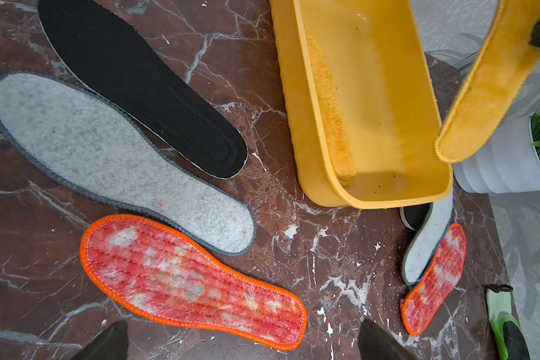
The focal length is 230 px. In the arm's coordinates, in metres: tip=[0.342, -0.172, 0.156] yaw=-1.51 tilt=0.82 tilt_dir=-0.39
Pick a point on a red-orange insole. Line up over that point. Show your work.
Red-orange insole: pixel (192, 282)
Going straight down, the gripper lands at: (183, 294)
Error right in the picture ≈ 0.008 m
Error up in the picture ≈ 0.010 m
Picture right, in the arm's axes = (cos(yaw), sin(yaw)) = (cos(-1.51), sin(-1.51)) = (0.061, -0.998)
Picture up, in the arm's axes = (-sin(yaw), cos(yaw)) = (0.998, 0.061)
Move = error right × picture right + error up × picture up = 0.008 × (0.061, -0.998) + 0.010 × (0.998, 0.061) = (0.010, -0.007) m
New position = tip + move = (0.342, -0.172) + (0.010, -0.007) = (0.352, -0.179) m
Length of the move = √(0.010² + (-0.007)²) = 0.012 m
Already lined up (within 0.02 m)? 0.012 < 0.02, so yes
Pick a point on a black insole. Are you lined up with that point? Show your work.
Black insole: pixel (138, 84)
Going straight down, the gripper lands at: (183, 294)
Error right in the picture ≈ -0.059 m
Error up in the picture ≈ 0.191 m
Picture right, in the arm's axes = (cos(yaw), sin(yaw)) = (cos(-1.51), sin(-1.51)) = (0.061, -0.998)
Picture up, in the arm's axes = (-sin(yaw), cos(yaw)) = (0.998, 0.061)
Move = error right × picture right + error up × picture up = -0.059 × (0.061, -0.998) + 0.191 × (0.998, 0.061) = (0.187, 0.071) m
New position = tip + move = (0.342, -0.172) + (0.187, 0.071) = (0.529, -0.101) m
Length of the move = √(0.187² + 0.071²) = 0.200 m
Lined up (within 0.02 m)? 0.200 ≥ 0.02, so no
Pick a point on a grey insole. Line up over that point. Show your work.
Grey insole: pixel (117, 162)
Going straight down, the gripper lands at: (183, 294)
Error right in the picture ≈ -0.068 m
Error up in the picture ≈ 0.111 m
Picture right, in the arm's axes = (cos(yaw), sin(yaw)) = (cos(-1.51), sin(-1.51)) = (0.061, -0.998)
Picture up, in the arm's axes = (-sin(yaw), cos(yaw)) = (0.998, 0.061)
Move = error right × picture right + error up × picture up = -0.068 × (0.061, -0.998) + 0.111 × (0.998, 0.061) = (0.107, 0.075) m
New position = tip + move = (0.342, -0.172) + (0.107, 0.075) = (0.449, -0.097) m
Length of the move = √(0.107² + 0.075²) = 0.131 m
Already lined up (within 0.02 m)? 0.131 ≥ 0.02, so no
